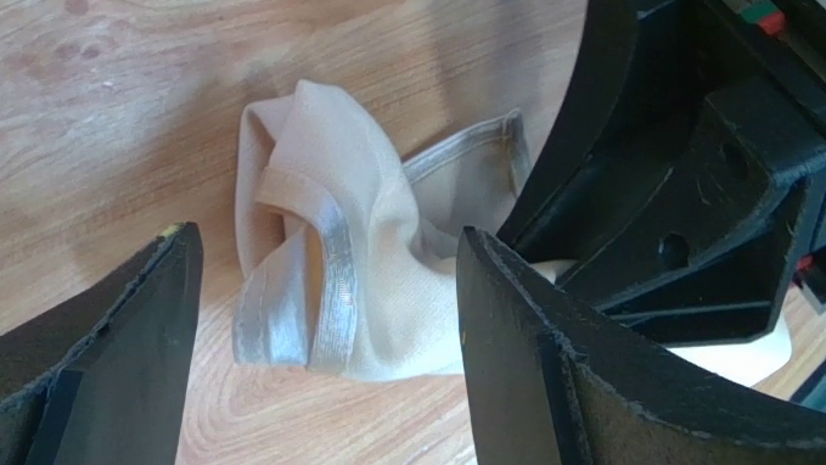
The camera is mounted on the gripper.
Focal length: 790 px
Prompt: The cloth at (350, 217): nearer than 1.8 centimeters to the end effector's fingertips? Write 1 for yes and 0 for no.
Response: 0

